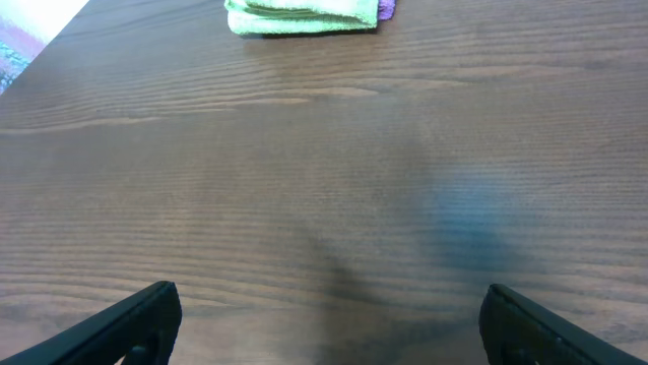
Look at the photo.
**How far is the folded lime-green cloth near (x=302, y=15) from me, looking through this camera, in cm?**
32.6 cm

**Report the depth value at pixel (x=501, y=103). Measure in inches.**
9.8 in

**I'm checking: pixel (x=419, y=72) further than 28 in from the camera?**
No

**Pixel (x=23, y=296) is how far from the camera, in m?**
0.250 m

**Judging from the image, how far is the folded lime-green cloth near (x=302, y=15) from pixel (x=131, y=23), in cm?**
31.7 cm

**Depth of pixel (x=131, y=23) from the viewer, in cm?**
48.6 cm

